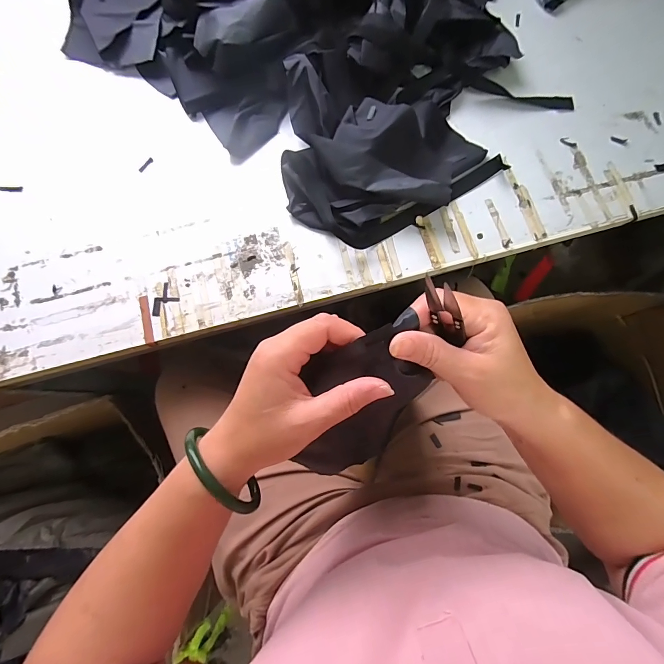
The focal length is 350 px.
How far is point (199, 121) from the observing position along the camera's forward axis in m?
0.51

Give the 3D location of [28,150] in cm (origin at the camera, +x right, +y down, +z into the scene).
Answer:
(-42.0, -25.4, 50.9)

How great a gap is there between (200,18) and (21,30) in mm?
308

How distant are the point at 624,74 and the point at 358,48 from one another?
1.253 feet

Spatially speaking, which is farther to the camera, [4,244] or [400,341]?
[4,244]

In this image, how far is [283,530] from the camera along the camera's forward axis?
1.481ft

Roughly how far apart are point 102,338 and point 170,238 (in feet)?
0.49

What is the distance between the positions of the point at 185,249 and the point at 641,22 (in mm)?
719

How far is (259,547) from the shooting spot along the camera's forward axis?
452mm

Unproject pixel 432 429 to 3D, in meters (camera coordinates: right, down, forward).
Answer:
(0.141, 0.134, 0.487)

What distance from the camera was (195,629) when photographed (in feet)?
2.08

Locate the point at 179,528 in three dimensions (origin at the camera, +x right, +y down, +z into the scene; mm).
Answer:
(-97, 127, 238)

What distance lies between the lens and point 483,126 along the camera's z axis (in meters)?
0.48

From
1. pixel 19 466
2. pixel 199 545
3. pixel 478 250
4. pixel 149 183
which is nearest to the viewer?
pixel 199 545

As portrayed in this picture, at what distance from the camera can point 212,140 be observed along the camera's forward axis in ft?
1.65

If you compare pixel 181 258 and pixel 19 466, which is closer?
pixel 181 258

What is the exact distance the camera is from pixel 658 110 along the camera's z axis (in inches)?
18.34

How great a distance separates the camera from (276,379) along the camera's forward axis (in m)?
0.22

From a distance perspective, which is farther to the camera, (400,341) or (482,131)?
(482,131)

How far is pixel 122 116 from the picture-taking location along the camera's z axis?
0.51m

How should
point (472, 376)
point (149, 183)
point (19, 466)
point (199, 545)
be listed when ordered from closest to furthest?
point (472, 376), point (199, 545), point (149, 183), point (19, 466)

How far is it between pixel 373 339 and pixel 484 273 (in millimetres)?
843

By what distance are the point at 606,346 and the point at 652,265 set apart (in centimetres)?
24.9
